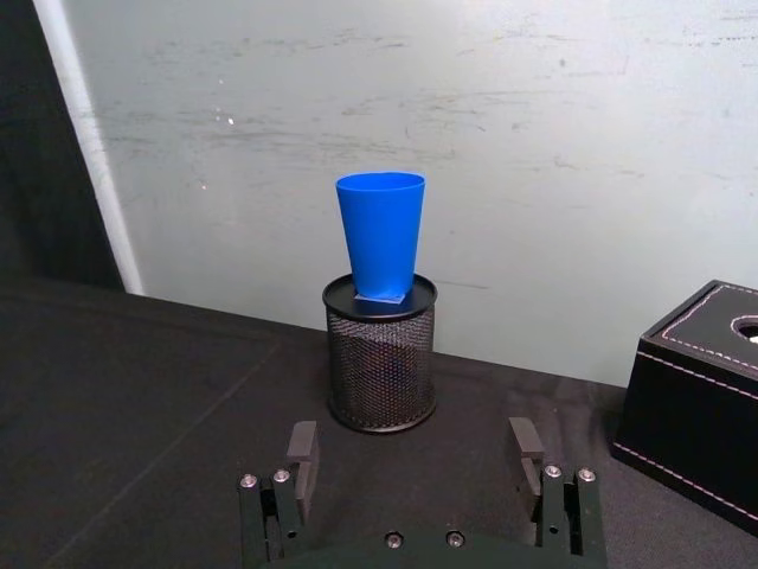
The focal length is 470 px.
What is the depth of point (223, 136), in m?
0.775
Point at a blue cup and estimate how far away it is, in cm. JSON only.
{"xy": [381, 230], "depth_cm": 31.1}
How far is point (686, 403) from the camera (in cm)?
26.8
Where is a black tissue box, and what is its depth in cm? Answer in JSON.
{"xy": [699, 402], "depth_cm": 26.2}
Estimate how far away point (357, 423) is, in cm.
34.8
